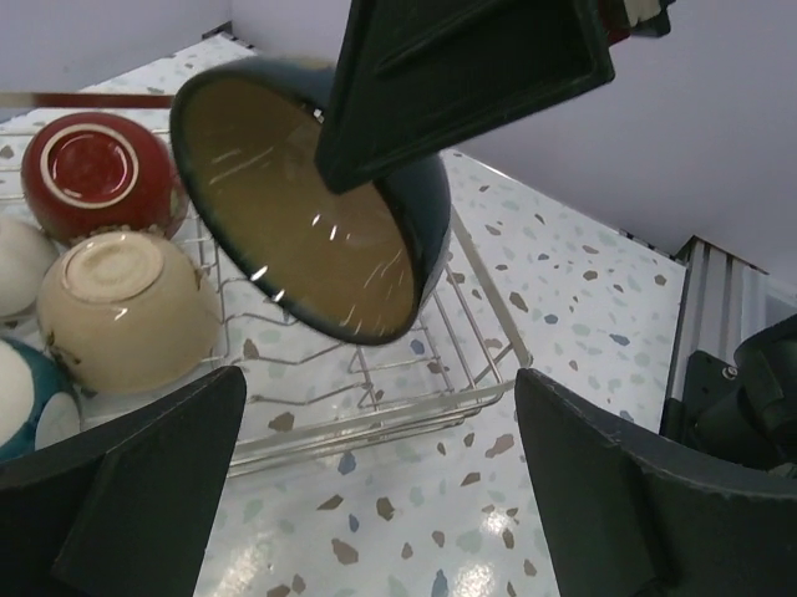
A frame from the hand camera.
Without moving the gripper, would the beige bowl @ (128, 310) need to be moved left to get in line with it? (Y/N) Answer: N
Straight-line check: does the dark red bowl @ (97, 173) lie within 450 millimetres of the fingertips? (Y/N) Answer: Y
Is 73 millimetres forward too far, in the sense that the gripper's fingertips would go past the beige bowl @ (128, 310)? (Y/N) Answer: N
